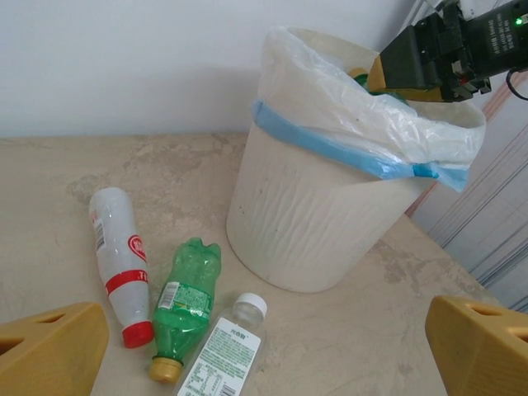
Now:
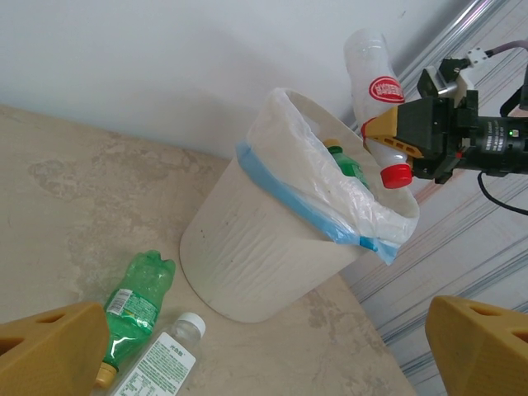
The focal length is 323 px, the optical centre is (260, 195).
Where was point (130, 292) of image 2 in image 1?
[178, 284]
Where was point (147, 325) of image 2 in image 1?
[202, 314]
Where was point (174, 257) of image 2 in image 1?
[221, 241]
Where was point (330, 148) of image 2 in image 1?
[356, 77]
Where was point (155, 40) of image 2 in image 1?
[148, 28]
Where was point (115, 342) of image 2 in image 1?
[173, 336]
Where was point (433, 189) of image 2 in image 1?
[504, 95]
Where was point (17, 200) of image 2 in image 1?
[61, 220]
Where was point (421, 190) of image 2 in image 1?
[489, 102]
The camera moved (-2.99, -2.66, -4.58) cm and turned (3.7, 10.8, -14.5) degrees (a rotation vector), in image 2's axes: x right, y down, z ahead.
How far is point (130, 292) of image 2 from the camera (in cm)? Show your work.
Match in image 1: (178, 284)
Lens distortion: small
With the camera's turn undone = (178, 284) rotated by (-3.7, -10.8, 14.5) degrees = (82, 281)
Shift in x = 82 - 130 = -48 px
Pixels from centre = 82 - 260 = -178 px
Depth = (focal length * move right - pixels from centre * move ahead) / shift = (323 * (-2.99) - (-178) * (-4.58)) / (-48) = (-965.77 - 815.24) / (-48) = -1781.01 / (-48) = 37.1 cm
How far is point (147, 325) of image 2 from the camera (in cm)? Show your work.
Match in image 1: (202, 314)
Lens distortion: small
With the camera's turn undone = (202, 314) rotated by (-3.7, -10.8, 14.5) degrees = (100, 318)
Shift in x = 100 - 147 = -47 px
Pixels from centre = 100 - 260 = -160 px
Depth = (focal length * move right - pixels from centre * move ahead) / shift = (323 * (-2.99) - (-160) * (-4.58)) / (-47) = (-965.77 - 732.8) / (-47) = -1698.57 / (-47) = 36.1 cm
